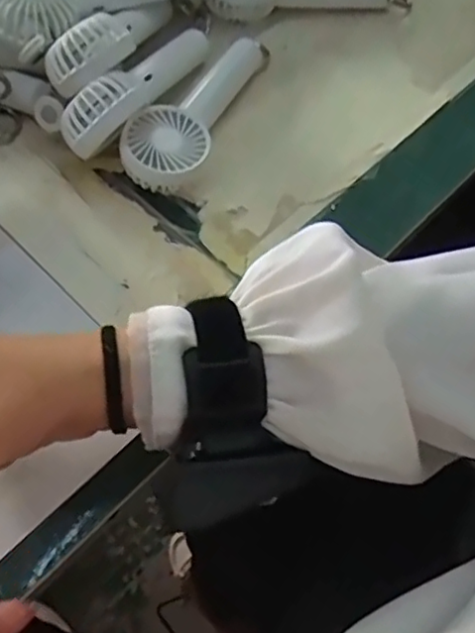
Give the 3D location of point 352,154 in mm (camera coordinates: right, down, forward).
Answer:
(80, -113, 445)

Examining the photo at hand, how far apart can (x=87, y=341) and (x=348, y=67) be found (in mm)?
329

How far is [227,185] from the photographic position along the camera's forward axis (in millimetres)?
429

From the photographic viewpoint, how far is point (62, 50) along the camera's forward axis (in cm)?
38.6

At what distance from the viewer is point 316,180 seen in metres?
0.433

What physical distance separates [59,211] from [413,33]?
1.019 feet

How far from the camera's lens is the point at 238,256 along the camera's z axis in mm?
406

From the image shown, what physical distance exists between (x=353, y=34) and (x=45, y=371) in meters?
0.383

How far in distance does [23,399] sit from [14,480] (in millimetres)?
103

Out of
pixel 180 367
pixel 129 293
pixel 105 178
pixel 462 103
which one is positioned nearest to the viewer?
pixel 180 367

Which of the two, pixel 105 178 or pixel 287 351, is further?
pixel 105 178

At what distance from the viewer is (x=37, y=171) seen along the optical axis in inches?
16.77

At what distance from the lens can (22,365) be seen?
0.876ft

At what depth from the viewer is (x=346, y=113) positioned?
462 mm

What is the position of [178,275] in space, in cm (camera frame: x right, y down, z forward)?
(-3.7, -2.5, 39.9)

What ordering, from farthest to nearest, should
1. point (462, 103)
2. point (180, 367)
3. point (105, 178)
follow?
point (462, 103) → point (105, 178) → point (180, 367)

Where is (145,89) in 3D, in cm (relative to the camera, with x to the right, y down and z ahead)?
(-6.0, -14.9, 41.6)

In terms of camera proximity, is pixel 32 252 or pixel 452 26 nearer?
pixel 32 252

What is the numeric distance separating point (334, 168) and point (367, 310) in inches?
7.36

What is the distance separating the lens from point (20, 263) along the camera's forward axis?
1.314 ft

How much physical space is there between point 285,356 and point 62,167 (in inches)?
9.21

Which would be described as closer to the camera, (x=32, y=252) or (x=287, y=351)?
(x=287, y=351)

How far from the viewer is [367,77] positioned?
48.2 cm
